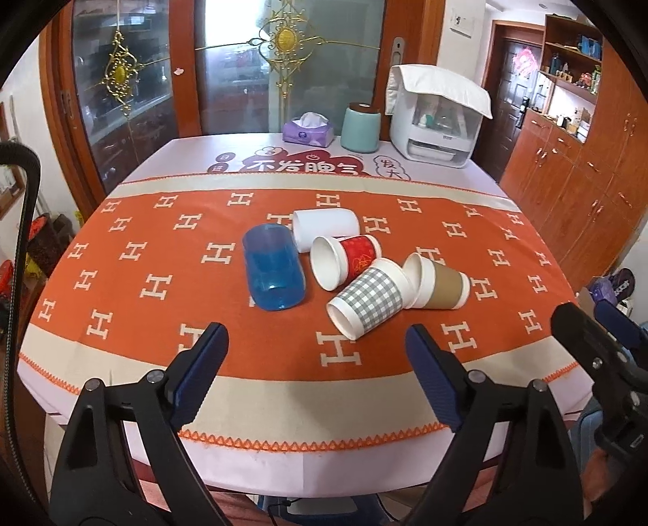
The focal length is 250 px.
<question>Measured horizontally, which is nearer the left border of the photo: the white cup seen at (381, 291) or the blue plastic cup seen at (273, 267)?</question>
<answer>the blue plastic cup</answer>
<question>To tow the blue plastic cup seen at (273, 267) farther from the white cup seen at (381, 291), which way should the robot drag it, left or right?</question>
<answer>left</answer>
